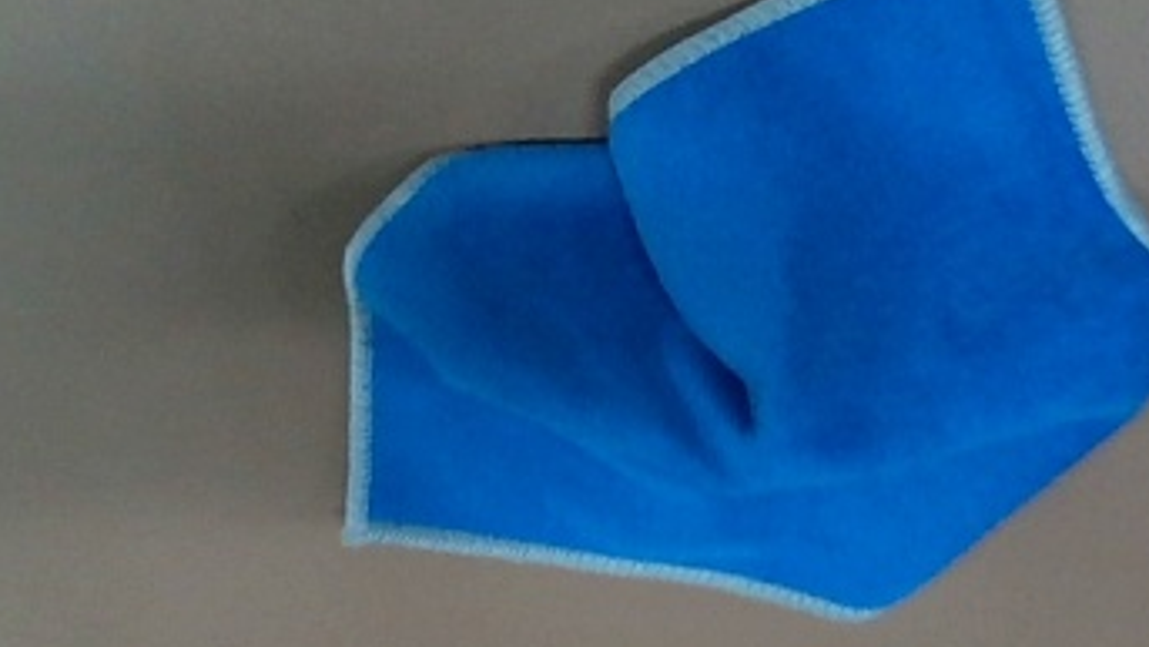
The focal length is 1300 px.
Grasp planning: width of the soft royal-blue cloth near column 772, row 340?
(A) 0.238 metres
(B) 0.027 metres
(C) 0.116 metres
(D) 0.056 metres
(A)
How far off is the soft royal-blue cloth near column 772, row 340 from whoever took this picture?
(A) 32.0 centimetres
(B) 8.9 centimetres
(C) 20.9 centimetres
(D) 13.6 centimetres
(A)
